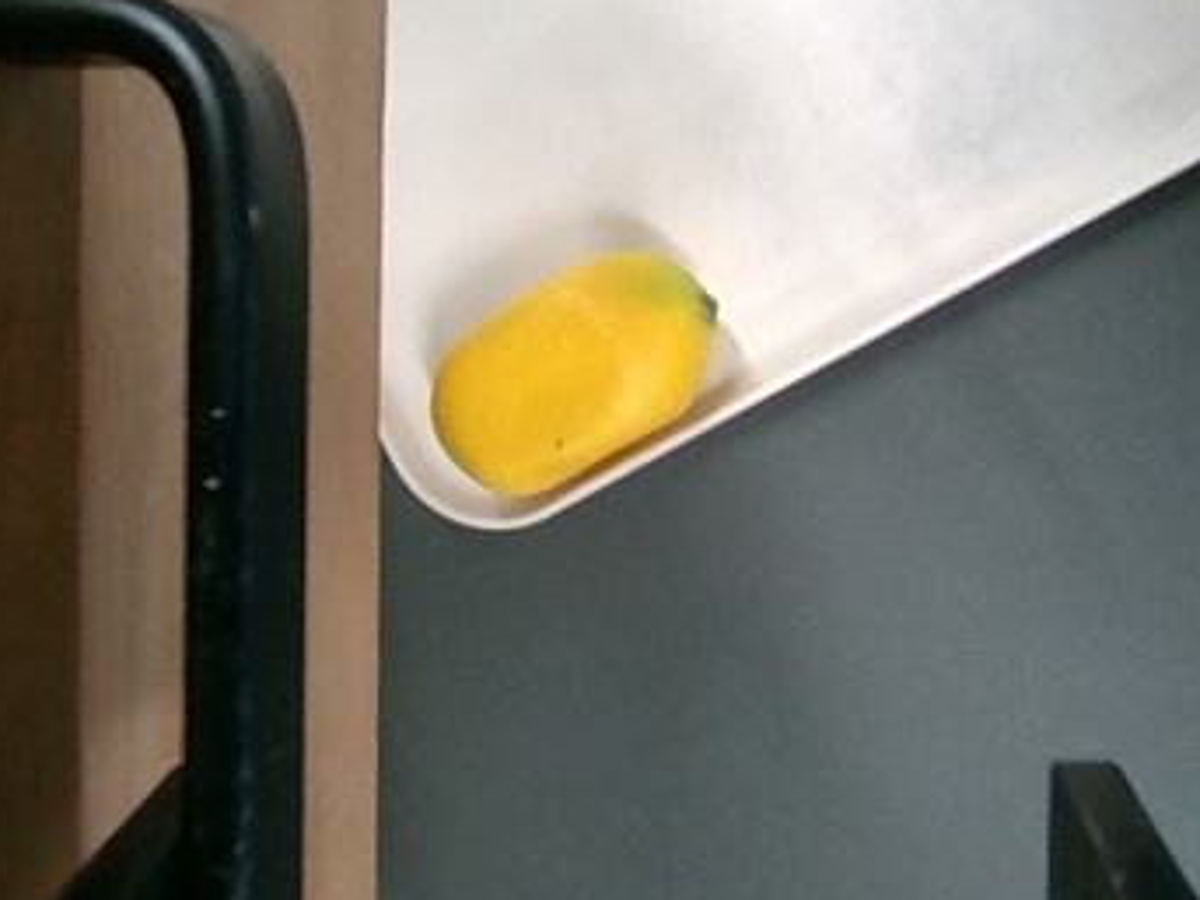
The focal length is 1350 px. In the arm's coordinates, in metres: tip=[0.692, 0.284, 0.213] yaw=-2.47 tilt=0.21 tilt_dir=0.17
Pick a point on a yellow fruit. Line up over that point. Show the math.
Yellow fruit: at (586, 365)
Spot straight below the gripper: (845, 491)
Gap right in the picture ≈ -0.061 m
Gap up in the picture ≈ 0.038 m
Picture right, in the arm's axes = (cos(yaw), sin(yaw)) = (cos(-2.47), sin(-2.47)) = (-0.783, -0.622)
Picture up, in the arm's axes = (-sin(yaw), cos(yaw)) = (0.622, -0.783)
Move = gap right × picture right + gap up × picture up = -0.061 × (-0.783, -0.622) + 0.038 × (0.622, -0.783) = (0.071, 0.008) m
Target = tip + move = (0.692, 0.284) + (0.071, 0.008) = (0.763, 0.292) m
Distance to move = √(0.071² + 0.008²) = 0.071 m
Already lined up (within 0.02 m)? 0.071 ≥ 0.02, so no
